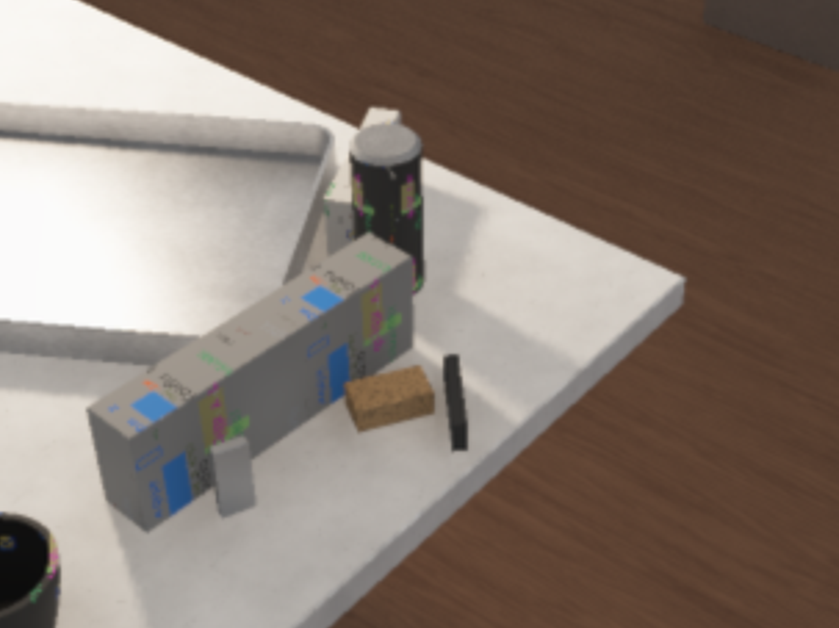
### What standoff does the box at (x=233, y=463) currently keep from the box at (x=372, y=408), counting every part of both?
9.1cm

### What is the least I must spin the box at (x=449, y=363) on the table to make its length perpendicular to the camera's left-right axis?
3°

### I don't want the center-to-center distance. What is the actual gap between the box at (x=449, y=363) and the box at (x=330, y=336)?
4.2cm

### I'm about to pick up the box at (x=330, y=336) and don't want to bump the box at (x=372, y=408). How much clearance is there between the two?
0.7cm

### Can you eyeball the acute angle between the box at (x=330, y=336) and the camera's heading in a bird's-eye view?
44°

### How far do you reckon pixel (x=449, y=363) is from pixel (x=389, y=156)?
15.5cm

